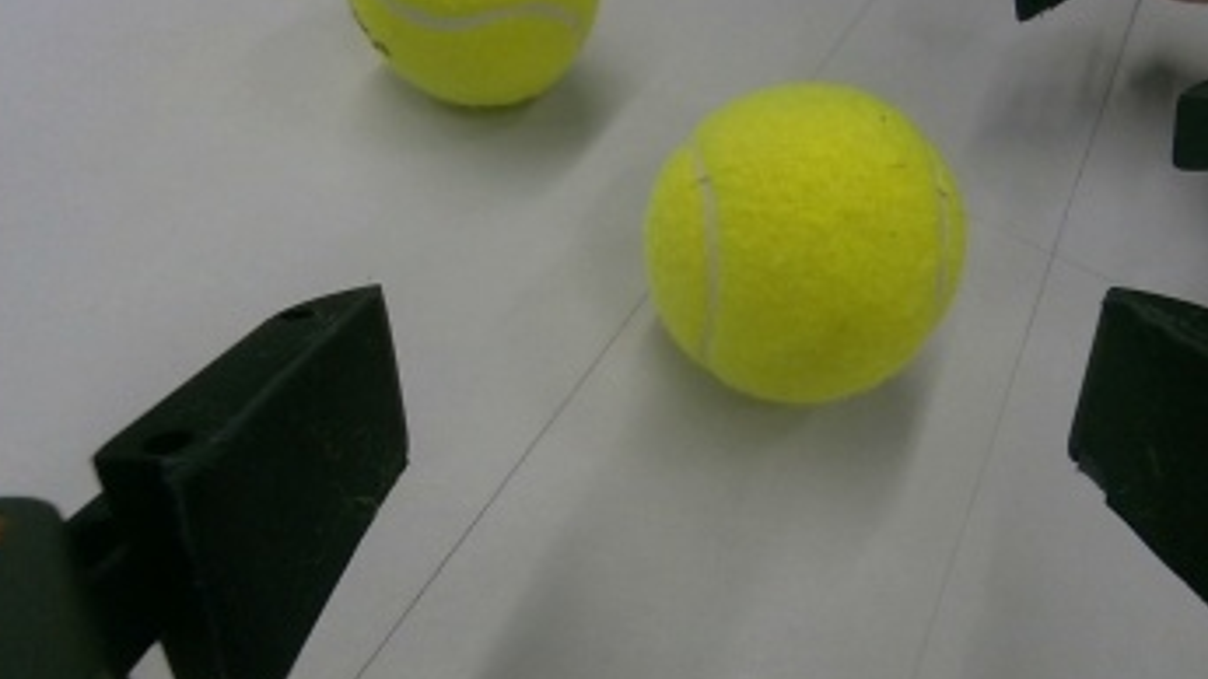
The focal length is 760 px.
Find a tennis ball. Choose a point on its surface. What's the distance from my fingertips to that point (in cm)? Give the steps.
Where the fingertips would meet: pixel (722, 355), depth ≈ 10.8 cm
Tennis ball: pixel (807, 232), depth ≈ 13.3 cm
Forward = object depth - fingertip depth = 13.3 - 10.8 = 2.5 cm
Right of the fingertips ≈ 1.6 cm
Down from the fingertips ≈ -2.3 cm
Distance = √(forward² + right² + down²) = √(2.5² + 1.6² + (-2.3)²) = 3.8 cm
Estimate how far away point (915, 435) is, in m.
0.184
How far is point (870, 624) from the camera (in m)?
0.156
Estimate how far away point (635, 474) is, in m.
0.166
